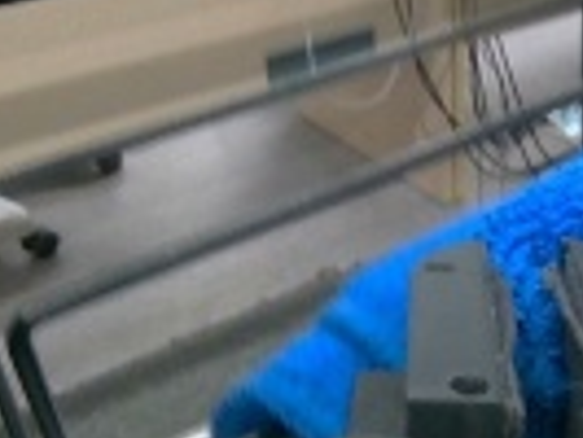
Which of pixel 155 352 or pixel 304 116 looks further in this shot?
pixel 304 116

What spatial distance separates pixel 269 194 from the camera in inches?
78.42

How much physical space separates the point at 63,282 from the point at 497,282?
1741mm

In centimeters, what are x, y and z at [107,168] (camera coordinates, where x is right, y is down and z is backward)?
(-38.7, -10.6, -213.7)

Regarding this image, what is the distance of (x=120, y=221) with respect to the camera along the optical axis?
1.964 metres

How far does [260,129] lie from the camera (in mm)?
2273

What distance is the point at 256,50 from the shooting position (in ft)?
5.093

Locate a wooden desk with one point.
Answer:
(46, 6)

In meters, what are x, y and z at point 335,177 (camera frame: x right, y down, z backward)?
(0.099, -0.087, -2.037)

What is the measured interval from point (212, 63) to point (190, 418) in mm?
545

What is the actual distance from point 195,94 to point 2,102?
0.287m

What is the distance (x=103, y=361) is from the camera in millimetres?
1582

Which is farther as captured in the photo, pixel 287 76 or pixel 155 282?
pixel 155 282

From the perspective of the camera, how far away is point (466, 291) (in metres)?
0.096

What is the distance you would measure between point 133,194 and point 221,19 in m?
0.639

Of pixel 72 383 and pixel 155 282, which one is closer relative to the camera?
pixel 72 383

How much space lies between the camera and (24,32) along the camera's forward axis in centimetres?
136.7

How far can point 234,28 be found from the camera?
4.978 ft
